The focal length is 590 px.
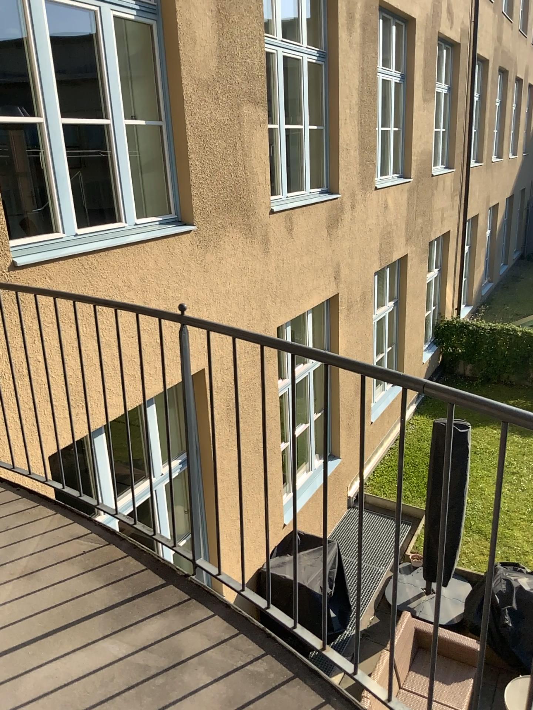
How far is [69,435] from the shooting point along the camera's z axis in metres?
4.03

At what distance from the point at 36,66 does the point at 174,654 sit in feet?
11.6

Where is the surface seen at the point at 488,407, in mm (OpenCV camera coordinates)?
(458, 114, 1224)

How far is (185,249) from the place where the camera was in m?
4.71

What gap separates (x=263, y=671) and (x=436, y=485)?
0.91 m

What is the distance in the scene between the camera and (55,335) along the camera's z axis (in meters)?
3.81

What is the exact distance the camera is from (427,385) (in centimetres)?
131

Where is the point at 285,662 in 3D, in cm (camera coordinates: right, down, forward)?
(6, 97, 185)

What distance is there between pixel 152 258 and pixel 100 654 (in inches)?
126

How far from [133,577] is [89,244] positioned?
2609 millimetres

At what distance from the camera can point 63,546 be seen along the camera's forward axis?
8.07 ft

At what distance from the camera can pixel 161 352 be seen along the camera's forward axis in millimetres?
3539

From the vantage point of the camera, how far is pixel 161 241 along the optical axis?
464 centimetres

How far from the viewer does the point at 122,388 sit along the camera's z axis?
4.08 metres

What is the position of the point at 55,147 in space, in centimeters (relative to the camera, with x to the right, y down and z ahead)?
(-140, -137, 391)

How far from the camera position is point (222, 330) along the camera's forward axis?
1.75 m

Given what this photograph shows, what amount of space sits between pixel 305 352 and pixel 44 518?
67.1 inches
